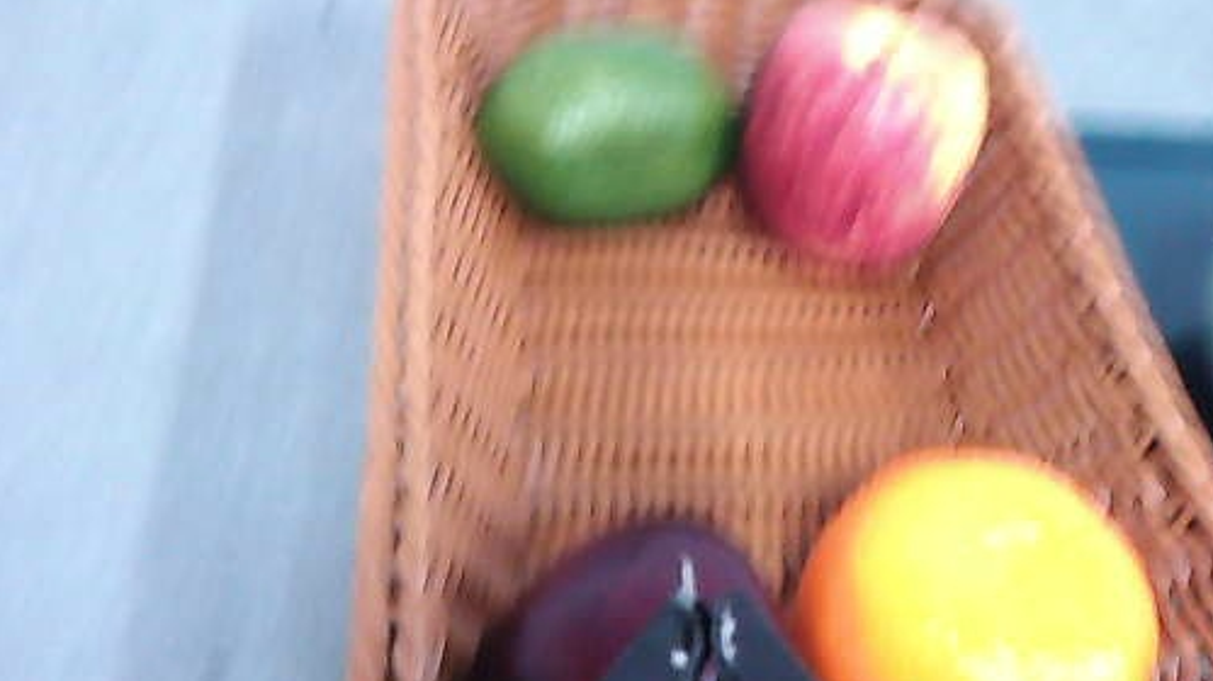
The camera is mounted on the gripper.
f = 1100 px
The green fruit at (606, 125): how wide? In centimeters, please.
Answer: 7.8 cm
Give me the depth of the dark purple fruit at (574, 636). In centimeters, please.
Answer: 21.0 cm
the orange at (980, 626) or the green fruit at (606, 125) nearer to camera
Answer: The orange
